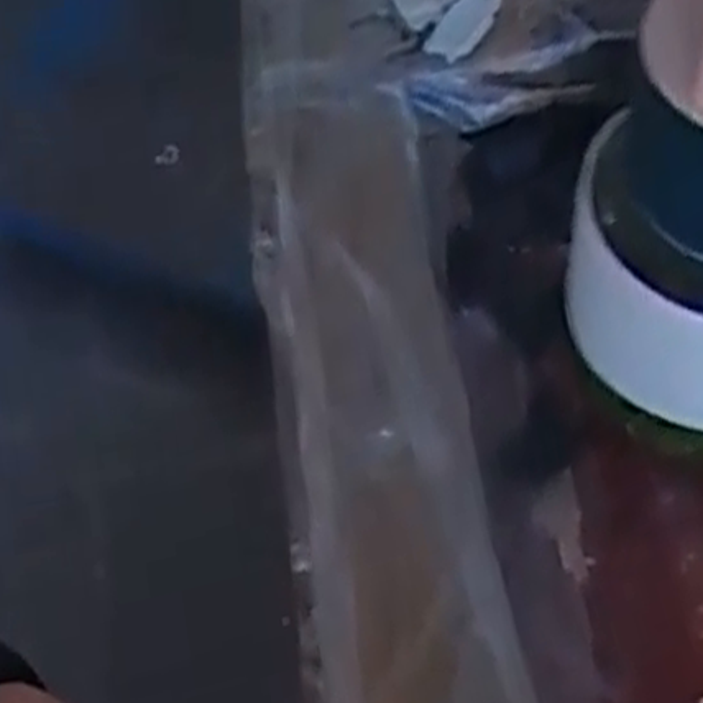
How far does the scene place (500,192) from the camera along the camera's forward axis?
37.0 cm

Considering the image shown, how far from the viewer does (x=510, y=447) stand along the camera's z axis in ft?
1.08

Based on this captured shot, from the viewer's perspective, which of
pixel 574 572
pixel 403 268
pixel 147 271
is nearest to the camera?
pixel 574 572

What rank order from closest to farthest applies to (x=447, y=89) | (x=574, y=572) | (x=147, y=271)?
(x=574, y=572) → (x=447, y=89) → (x=147, y=271)

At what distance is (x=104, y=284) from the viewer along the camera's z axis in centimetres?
131.0

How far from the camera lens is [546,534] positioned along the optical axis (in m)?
0.32

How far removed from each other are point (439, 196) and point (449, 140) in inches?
0.96

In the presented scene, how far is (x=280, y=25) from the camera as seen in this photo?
39.4 centimetres

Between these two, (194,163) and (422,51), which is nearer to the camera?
(422,51)

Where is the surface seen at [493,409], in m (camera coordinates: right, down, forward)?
(0.037, 0.015, 0.335)

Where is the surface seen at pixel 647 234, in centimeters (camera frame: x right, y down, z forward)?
(6.8, -2.7, 29.5)

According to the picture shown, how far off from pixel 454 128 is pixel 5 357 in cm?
109.1

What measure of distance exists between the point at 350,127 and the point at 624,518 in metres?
0.14

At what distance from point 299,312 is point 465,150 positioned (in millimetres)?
80

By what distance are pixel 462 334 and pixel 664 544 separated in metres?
0.08

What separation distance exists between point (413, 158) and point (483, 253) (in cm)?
4.0

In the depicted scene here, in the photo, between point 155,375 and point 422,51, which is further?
point 155,375

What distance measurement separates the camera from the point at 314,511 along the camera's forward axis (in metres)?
0.31

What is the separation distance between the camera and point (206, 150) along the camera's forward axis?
130.7 centimetres

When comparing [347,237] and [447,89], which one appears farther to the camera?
[447,89]

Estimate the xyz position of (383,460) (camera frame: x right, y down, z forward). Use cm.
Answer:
(0.8, 2.7, 31.6)

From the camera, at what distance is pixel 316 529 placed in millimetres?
309

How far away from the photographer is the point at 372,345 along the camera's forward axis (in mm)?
330
